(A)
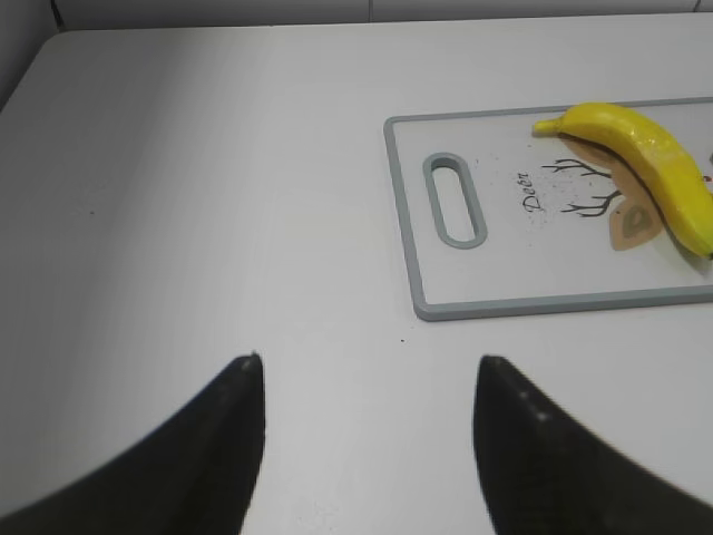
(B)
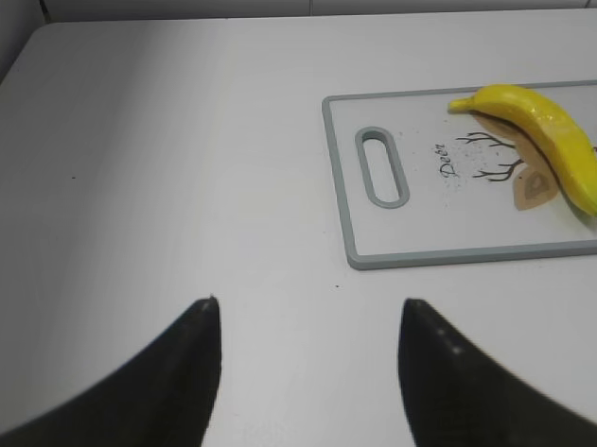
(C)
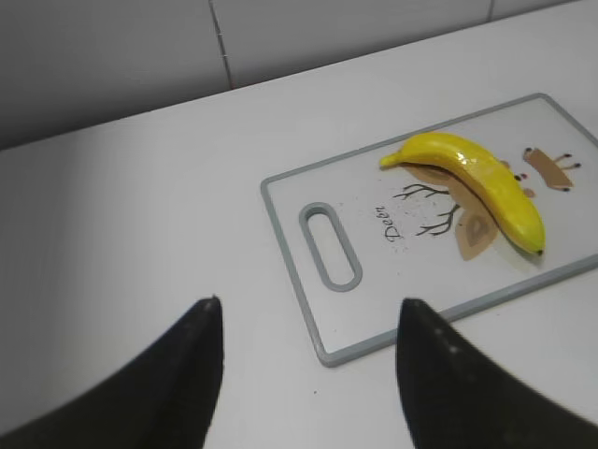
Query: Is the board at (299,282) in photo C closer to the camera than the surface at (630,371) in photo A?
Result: No.
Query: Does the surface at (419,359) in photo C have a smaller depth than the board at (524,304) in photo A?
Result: Yes.
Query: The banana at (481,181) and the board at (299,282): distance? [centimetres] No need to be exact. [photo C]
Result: 21
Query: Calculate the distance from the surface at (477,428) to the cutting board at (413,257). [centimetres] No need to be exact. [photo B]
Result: 33
